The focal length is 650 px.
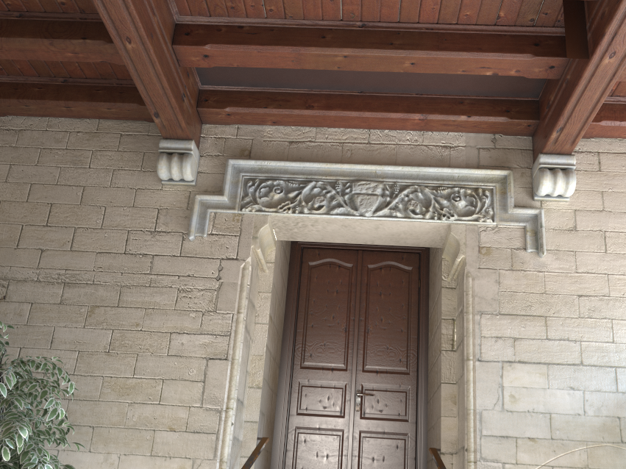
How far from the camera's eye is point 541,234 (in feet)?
12.4

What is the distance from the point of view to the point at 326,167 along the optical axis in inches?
160

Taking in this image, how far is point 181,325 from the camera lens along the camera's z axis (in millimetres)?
3737

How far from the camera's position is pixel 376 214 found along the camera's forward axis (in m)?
3.92

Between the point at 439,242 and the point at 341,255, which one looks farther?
the point at 341,255

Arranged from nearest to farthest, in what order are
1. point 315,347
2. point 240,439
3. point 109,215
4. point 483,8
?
point 483,8
point 240,439
point 109,215
point 315,347

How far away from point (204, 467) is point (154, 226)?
1.45 metres

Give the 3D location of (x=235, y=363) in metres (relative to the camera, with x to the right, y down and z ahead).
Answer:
(-0.43, 0.72, 3.64)

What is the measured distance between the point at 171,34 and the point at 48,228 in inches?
56.2

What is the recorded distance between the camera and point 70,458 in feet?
11.4

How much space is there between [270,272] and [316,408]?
1142 millimetres

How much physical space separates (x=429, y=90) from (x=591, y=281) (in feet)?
4.85

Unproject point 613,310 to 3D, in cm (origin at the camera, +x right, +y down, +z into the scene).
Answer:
(170, 43, 362)

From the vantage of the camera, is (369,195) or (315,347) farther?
(315,347)

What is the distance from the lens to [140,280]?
3860 mm

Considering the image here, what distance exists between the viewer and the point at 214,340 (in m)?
3.69

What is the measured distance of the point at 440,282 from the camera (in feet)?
13.8

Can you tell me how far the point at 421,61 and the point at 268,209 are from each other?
1.24 metres

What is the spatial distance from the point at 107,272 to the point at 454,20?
2420 mm

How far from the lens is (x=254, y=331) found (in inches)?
161

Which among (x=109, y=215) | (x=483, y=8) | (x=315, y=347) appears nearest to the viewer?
(x=483, y=8)

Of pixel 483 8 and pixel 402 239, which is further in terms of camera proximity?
pixel 402 239

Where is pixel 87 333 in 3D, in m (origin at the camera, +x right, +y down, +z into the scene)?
(-1.29, 0.57, 3.75)
